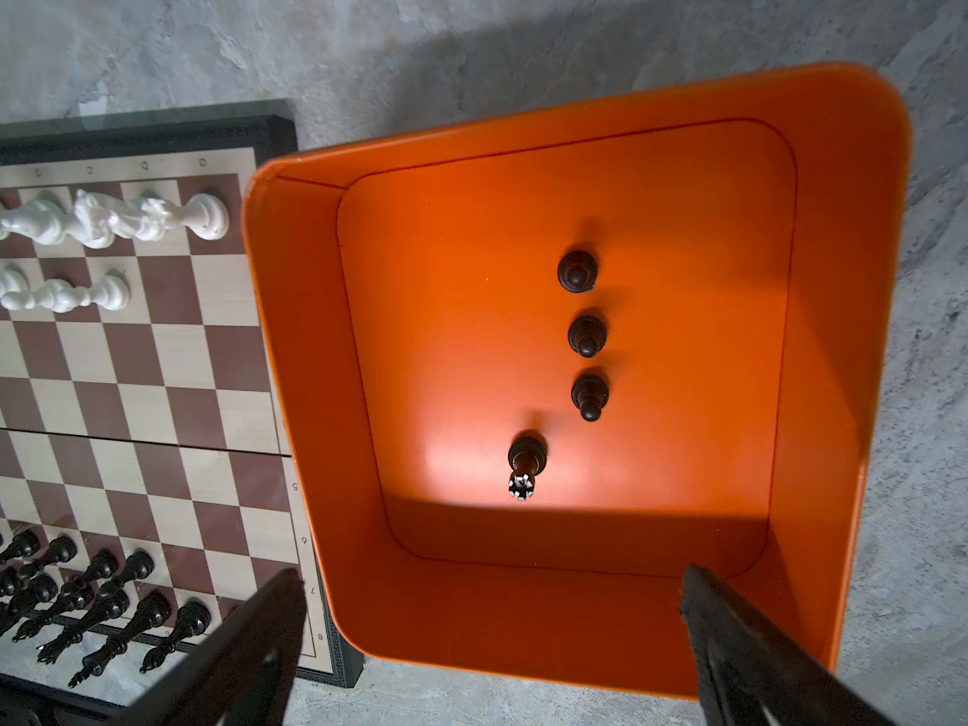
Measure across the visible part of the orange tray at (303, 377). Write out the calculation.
Real size: about 18.4 cm
Edge pixels: (293, 459), (883, 360)
Apparent size = sqrt((883 - 293)^2 + (459 - 360)^2) = 598 px
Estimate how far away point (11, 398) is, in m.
0.24
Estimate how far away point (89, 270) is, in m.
0.20
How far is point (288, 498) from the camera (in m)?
0.21
